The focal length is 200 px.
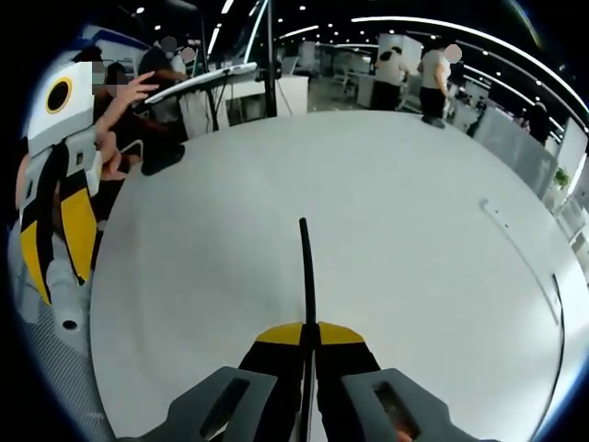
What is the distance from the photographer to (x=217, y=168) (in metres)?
0.27

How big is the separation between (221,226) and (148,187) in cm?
19.5

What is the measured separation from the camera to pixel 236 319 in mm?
130

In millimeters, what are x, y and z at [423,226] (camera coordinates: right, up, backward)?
(138, 2, -192)

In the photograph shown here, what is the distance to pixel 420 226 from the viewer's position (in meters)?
0.19

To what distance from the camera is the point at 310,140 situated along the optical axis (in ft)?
1.07

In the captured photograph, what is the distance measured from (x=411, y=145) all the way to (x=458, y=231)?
0.25m

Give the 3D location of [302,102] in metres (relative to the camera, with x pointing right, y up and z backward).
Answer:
(0.000, 1.183, -1.558)

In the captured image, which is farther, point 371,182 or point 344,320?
point 371,182

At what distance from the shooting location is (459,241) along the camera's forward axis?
0.18 meters

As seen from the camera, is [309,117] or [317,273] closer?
[317,273]

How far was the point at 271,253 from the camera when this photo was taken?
169 millimetres

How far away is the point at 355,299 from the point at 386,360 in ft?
0.18

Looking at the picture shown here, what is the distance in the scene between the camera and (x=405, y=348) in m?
0.11

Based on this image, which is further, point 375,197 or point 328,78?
point 328,78

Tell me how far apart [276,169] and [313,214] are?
3.89 inches

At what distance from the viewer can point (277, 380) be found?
54mm
